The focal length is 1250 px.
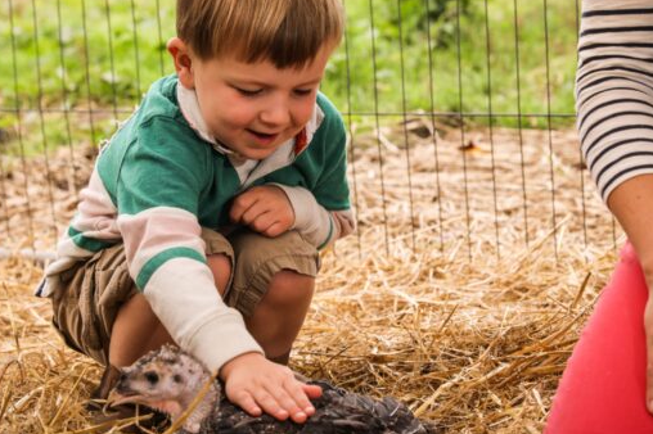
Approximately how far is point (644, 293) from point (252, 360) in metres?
0.74

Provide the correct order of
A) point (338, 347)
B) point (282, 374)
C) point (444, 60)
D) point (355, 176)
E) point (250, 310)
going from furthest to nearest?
point (444, 60), point (355, 176), point (338, 347), point (250, 310), point (282, 374)

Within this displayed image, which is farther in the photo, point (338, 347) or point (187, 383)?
point (338, 347)

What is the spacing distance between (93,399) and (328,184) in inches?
31.3

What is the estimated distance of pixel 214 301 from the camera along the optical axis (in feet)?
8.02

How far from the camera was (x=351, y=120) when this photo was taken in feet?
18.4

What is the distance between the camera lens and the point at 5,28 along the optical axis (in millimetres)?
8193

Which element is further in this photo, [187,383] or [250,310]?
[250,310]

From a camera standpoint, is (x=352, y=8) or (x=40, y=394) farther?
(x=352, y=8)

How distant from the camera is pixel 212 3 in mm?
2582

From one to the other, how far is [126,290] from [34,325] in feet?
4.14

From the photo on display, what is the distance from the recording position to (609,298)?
2.42 metres

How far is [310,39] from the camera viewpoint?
8.38 feet

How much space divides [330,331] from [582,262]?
3.34 feet

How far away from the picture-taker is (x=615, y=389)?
229 cm

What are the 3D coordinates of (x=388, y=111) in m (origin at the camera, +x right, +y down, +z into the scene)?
(0.31, -0.54, 6.39)

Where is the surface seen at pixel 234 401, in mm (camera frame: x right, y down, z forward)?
(-174, 350, 2368)

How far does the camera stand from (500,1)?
7810 millimetres

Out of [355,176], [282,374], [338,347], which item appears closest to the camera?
[282,374]

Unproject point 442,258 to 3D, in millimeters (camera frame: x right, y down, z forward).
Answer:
(407, 147, 4414)

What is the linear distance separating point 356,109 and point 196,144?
143 inches

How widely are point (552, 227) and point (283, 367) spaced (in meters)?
2.45

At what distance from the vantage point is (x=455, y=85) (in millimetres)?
6704
